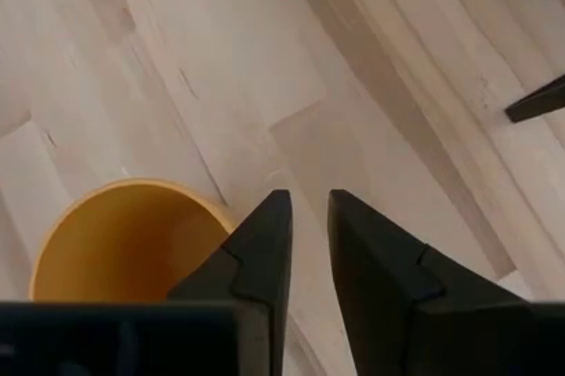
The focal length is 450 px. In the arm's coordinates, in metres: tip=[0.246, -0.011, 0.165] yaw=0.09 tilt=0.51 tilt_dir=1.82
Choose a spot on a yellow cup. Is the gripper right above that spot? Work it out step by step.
Yellow cup: pixel (136, 235)
Where the gripper would land: (314, 200)
Gap right in the picture ≈ -0.096 m
Gap up in the picture ≈ -0.019 m
Picture right, in the arm's axes = (cos(yaw), sin(yaw)) = (cos(0.09), sin(0.09)) = (0.996, 0.090)
Picture up, in the arm's axes = (-sin(yaw), cos(yaw)) = (-0.090, 0.996)
Move = gap right · picture right + gap up · picture up = -0.096 · (0.996, 0.090) + (-0.019) · (-0.090, 0.996) = (-0.094, -0.028) m
New position = tip + move = (0.246, -0.011) + (-0.094, -0.028) = (0.152, -0.039) m
Distance to move = √((-0.094)² + (-0.028)²) = 0.098 m
Lined up (within 0.02 m)? 0.098 ≥ 0.02, so no
